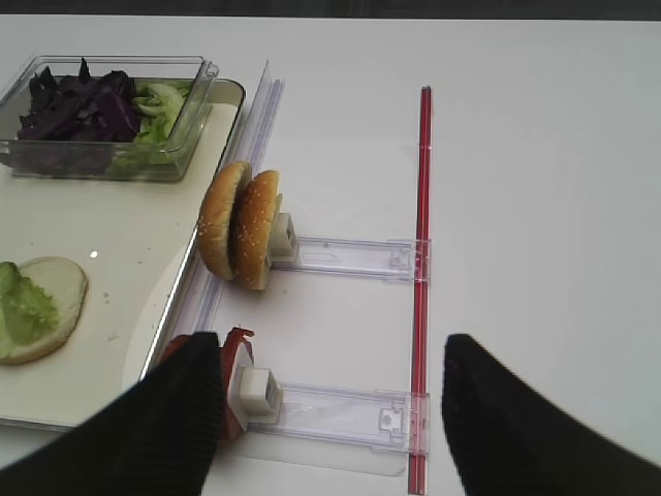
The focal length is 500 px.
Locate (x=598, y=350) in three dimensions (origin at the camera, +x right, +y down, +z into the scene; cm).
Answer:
(18.5, 8.3, 35.5)

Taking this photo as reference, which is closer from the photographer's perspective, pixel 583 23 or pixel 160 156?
pixel 160 156

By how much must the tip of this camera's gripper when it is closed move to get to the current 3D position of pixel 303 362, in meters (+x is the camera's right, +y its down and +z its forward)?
(-0.021, 0.060, 0.243)

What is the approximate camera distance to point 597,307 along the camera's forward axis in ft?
1.228

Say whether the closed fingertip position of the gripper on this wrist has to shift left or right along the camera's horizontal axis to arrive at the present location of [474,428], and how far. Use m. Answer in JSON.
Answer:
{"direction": "right", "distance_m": 0.027}

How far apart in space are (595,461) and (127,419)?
6.9 centimetres

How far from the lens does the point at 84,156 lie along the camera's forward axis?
462mm

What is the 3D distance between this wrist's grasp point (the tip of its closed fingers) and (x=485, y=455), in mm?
40

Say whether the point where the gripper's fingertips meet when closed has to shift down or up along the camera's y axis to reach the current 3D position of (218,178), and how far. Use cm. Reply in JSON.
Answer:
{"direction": "up", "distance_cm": 7.1}

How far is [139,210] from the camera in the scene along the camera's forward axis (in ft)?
1.505

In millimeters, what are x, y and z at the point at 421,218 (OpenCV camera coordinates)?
(76, -12, 435)

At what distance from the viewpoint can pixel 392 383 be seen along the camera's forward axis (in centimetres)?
34.8

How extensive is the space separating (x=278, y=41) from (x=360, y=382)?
17.14 inches

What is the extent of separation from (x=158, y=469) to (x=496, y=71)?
0.557m

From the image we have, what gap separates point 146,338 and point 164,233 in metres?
0.100

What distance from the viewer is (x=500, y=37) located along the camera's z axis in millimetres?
591

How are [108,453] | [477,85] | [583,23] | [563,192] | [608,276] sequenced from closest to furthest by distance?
[108,453] < [608,276] < [563,192] < [477,85] < [583,23]

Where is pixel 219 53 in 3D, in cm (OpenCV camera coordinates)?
(-13.6, -21.5, 60.7)

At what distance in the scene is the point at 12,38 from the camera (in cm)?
65.5

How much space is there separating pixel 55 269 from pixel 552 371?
38.2 cm

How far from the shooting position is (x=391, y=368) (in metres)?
0.355

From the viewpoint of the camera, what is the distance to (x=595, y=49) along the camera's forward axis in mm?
567

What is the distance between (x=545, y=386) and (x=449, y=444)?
26.2 centimetres

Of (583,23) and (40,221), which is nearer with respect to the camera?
(40,221)

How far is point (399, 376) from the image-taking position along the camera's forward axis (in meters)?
0.351

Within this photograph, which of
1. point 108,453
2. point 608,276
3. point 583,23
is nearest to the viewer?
point 108,453

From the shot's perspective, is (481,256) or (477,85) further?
(477,85)
